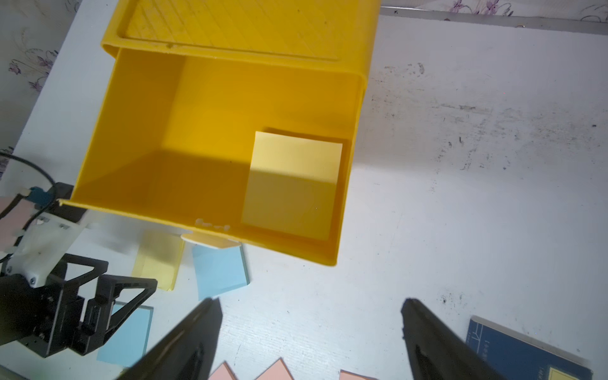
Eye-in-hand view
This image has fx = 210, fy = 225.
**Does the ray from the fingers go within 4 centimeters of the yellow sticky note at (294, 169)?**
yes

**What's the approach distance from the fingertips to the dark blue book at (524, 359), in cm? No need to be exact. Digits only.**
9

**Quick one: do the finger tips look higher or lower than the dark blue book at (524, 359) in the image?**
higher

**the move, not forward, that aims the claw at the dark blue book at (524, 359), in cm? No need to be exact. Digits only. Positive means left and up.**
(-27, -20)

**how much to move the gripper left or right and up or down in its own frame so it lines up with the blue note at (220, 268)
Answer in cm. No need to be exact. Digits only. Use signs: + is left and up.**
(13, -16)

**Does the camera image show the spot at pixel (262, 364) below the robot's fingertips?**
yes

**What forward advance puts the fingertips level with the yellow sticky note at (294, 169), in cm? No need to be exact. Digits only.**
11

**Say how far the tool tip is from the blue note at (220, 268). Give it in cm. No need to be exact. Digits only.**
28

